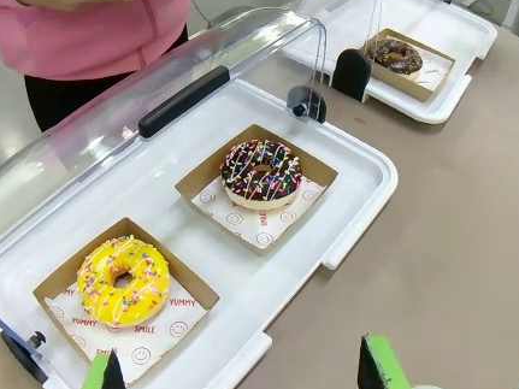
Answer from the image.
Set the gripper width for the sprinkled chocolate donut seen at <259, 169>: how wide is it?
3.6in

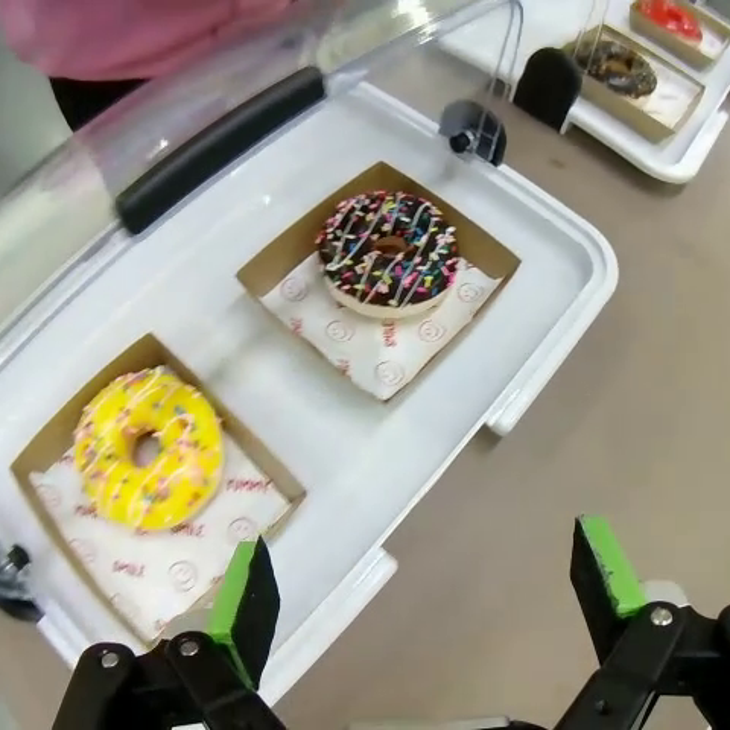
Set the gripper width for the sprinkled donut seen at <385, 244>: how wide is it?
3.5in

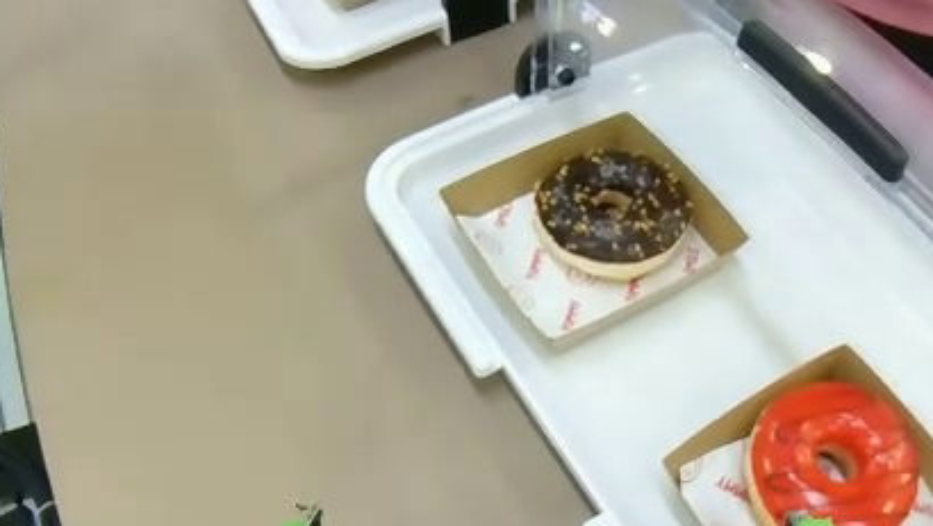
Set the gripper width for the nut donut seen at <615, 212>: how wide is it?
3.6in

